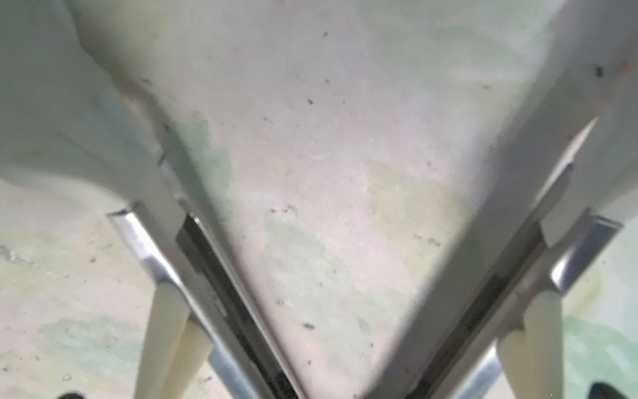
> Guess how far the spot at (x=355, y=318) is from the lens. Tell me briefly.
About 14.5 centimetres from the camera.
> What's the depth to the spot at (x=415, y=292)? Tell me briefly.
Around 13.8 centimetres.
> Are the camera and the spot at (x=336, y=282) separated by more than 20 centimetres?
No
